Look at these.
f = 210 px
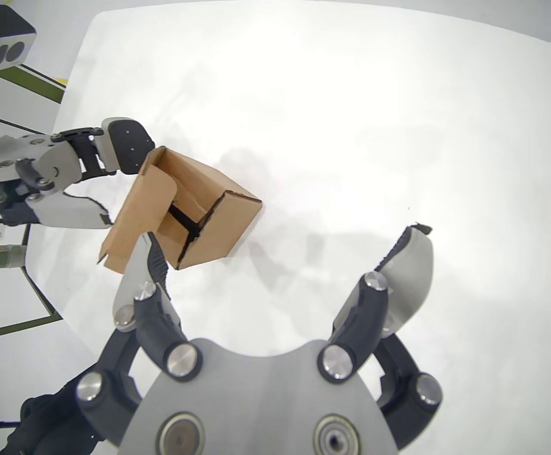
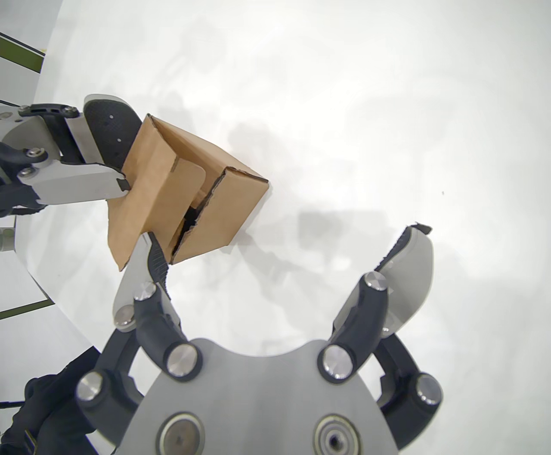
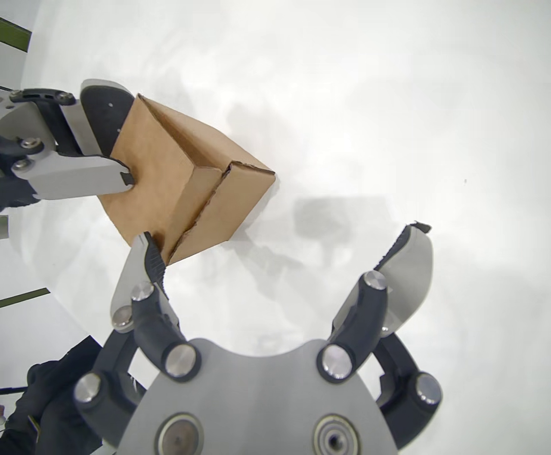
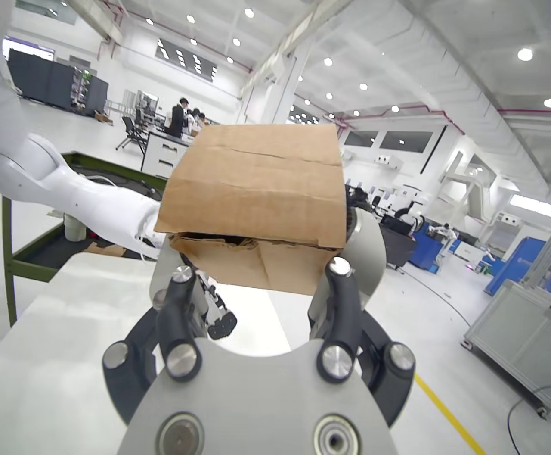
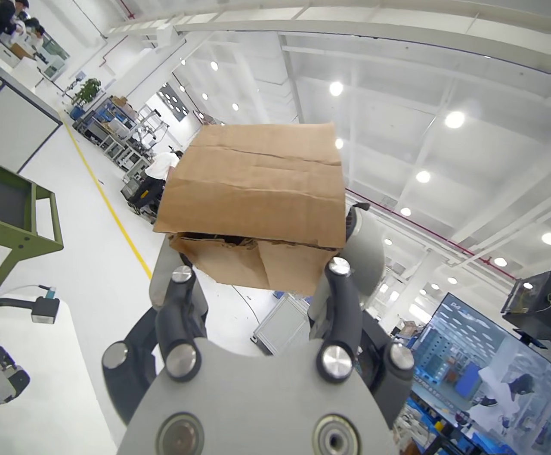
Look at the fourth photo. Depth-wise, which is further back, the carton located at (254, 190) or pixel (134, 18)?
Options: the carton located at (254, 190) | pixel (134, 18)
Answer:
pixel (134, 18)
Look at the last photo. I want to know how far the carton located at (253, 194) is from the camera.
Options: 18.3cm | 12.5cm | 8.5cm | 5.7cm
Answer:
8.5cm
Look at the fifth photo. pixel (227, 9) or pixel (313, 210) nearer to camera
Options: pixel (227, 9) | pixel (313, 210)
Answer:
pixel (313, 210)
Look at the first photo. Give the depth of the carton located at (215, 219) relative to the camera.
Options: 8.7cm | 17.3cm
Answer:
17.3cm
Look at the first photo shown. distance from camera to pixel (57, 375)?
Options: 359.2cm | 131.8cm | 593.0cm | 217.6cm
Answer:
131.8cm
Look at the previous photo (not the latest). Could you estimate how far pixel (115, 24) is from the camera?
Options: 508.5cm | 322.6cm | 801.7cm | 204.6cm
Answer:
508.5cm
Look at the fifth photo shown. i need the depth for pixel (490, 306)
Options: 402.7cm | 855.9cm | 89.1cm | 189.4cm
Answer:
402.7cm
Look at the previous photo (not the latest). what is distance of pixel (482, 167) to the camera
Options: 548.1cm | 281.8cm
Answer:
548.1cm
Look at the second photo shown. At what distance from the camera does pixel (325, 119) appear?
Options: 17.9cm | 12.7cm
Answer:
17.9cm
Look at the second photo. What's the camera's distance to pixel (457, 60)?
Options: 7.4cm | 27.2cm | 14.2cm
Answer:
14.2cm
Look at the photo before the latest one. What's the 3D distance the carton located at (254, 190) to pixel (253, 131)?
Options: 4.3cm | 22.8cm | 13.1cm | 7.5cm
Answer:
4.3cm
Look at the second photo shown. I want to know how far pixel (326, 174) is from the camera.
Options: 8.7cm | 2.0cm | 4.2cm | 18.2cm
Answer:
18.2cm
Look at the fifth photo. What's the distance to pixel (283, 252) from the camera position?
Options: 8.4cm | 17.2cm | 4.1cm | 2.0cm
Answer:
8.4cm
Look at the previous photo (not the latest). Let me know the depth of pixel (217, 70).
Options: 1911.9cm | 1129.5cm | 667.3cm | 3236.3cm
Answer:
667.3cm
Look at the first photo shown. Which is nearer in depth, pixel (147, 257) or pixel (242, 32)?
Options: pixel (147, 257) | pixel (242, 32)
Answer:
pixel (147, 257)
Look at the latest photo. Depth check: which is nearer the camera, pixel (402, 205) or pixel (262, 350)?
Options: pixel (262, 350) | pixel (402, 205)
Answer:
pixel (262, 350)
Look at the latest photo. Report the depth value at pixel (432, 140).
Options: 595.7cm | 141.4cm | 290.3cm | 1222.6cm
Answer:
290.3cm
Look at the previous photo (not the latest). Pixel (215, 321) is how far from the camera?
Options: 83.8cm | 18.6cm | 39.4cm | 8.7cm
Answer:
39.4cm
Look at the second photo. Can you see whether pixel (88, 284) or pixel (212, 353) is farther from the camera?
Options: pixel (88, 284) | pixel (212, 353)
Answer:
pixel (88, 284)
